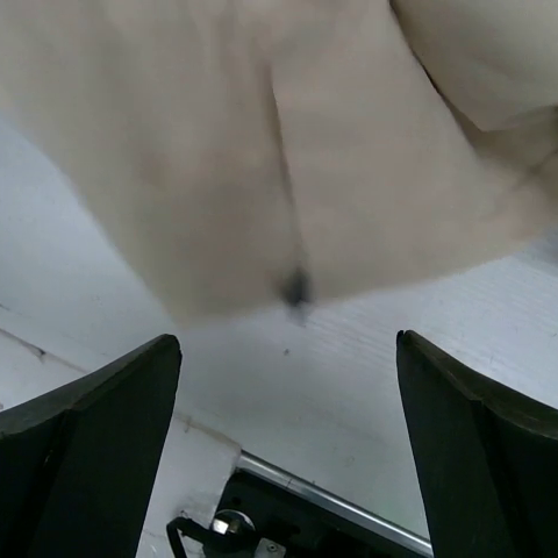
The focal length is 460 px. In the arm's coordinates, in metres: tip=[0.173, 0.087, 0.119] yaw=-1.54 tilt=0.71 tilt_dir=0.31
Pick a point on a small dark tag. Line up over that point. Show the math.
Small dark tag: at (297, 283)
Going straight down, the gripper lands at: (336, 282)
Gap right in the image ~ -0.021 m
Gap up in the image ~ -0.001 m
Image right, in the arm's axes = (cos(yaw), sin(yaw)) = (cos(-1.54), sin(-1.54)) = (0.031, -1.000)
Image up, in the arm's axes = (-sin(yaw), cos(yaw)) = (1.000, 0.031)
Move = gap right * image right + gap up * image up = -0.021 * (0.031, -1.000) + (-0.001) * (1.000, 0.031) = (-0.002, 0.021) m
Goal = tip + move = (0.173, 0.087) + (-0.002, 0.021) = (0.171, 0.108) m
Length of the move = sqrt((-0.002)**2 + 0.021**2) = 0.021 m
Lined up to begin with (within 0.02 m)? 0.021 >= 0.02, so no
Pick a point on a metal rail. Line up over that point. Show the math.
Metal rail: at (336, 500)
Going straight down, the gripper lands at: (336, 282)
Gap right in the image ~ 0.000 m
Gap up in the image ~ -0.137 m
Image right, in the arm's axes = (cos(yaw), sin(yaw)) = (cos(-1.54), sin(-1.54)) = (0.031, -1.000)
Image up, in the arm's axes = (-sin(yaw), cos(yaw)) = (1.000, 0.031)
Move = gap right * image right + gap up * image up = 0.000 * (0.031, -1.000) + (-0.137) * (1.000, 0.031) = (-0.137, -0.004) m
Goal = tip + move = (0.173, 0.087) + (-0.137, -0.004) = (0.036, 0.083) m
Length of the move = sqrt((-0.137)**2 + (-0.004)**2) = 0.137 m
Lined up to begin with (within 0.02 m)? 0.137 >= 0.02, so no
